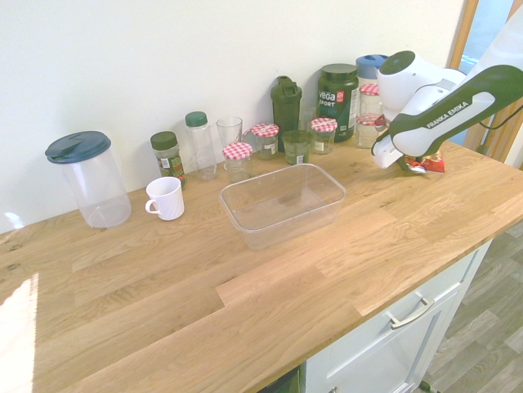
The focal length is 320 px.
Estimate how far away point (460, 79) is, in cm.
57.1
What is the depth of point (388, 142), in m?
0.742
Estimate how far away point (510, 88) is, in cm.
41.0
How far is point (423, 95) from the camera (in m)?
0.585
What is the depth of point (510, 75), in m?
0.402
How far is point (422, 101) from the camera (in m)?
0.577
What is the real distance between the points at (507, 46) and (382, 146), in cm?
35.3
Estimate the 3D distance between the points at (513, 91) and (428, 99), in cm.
16.8
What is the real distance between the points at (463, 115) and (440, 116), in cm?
3.2
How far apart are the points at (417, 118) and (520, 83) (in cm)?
15.4
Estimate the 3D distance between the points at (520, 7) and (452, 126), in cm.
16.5
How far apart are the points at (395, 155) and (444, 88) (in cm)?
22.4
